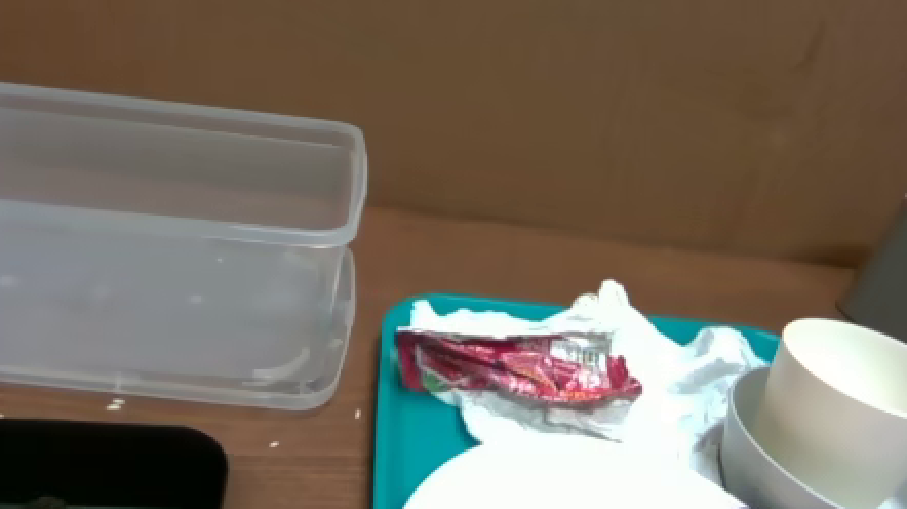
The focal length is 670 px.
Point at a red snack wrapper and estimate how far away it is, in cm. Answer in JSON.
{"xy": [555, 370], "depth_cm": 37.2}
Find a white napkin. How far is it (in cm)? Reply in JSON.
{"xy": [669, 423], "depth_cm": 38.1}
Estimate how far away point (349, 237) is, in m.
0.314
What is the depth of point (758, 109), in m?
0.565
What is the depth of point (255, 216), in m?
0.491
